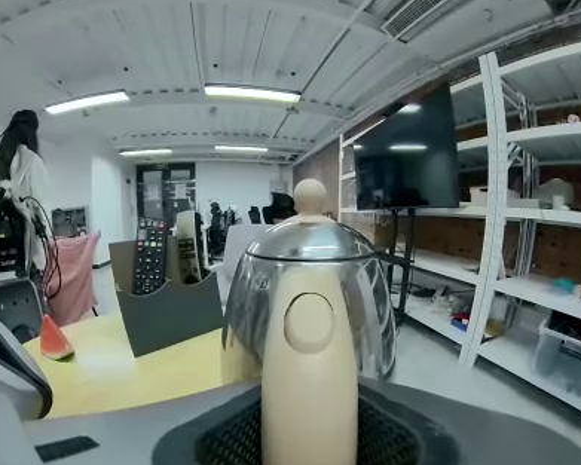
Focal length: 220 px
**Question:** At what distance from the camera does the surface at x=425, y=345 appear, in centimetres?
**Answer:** 135.6 centimetres

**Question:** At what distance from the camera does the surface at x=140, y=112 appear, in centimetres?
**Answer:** 352.3 centimetres

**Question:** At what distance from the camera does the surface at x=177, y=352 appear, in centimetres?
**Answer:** 29.1 centimetres

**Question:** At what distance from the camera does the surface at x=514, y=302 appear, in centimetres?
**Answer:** 115.4 centimetres

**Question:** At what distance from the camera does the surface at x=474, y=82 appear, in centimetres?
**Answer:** 103.7 centimetres

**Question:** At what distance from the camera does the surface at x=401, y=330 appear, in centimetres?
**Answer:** 159.7 centimetres

